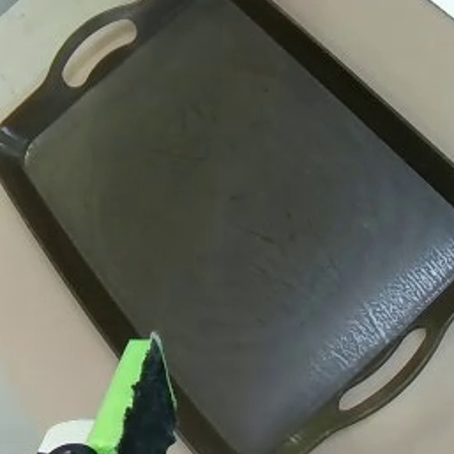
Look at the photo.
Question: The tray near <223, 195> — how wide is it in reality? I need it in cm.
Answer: Roughly 29.1 centimetres.

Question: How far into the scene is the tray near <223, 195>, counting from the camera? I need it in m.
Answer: Looks like 0.521 metres.

